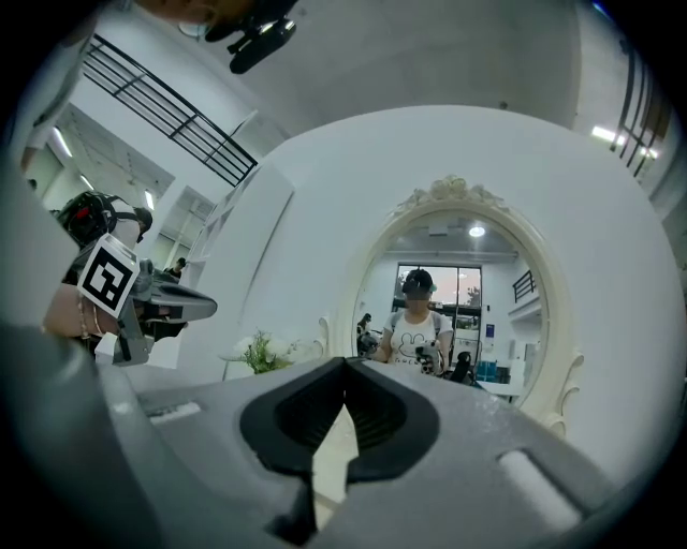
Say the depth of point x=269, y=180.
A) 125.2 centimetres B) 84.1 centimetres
B)
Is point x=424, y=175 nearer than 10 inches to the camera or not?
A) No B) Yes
A)
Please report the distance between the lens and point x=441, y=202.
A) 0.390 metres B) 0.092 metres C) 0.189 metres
A)
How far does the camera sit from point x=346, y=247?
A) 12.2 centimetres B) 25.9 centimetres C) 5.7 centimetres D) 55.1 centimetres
D)
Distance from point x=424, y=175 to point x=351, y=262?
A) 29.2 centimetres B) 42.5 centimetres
B)
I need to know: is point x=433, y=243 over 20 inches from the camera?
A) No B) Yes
A)
